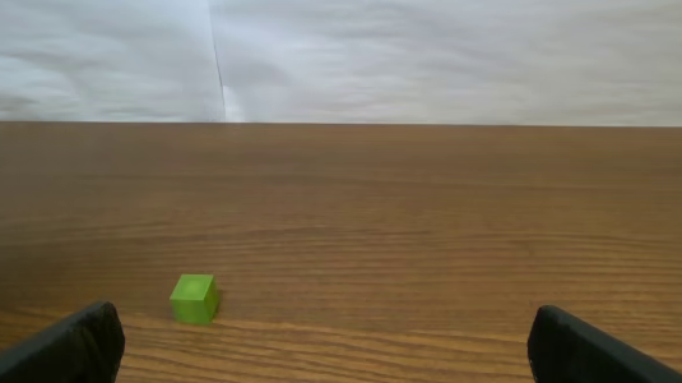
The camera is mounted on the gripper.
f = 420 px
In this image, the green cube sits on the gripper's left.
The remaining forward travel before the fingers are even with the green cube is 16.3 cm.
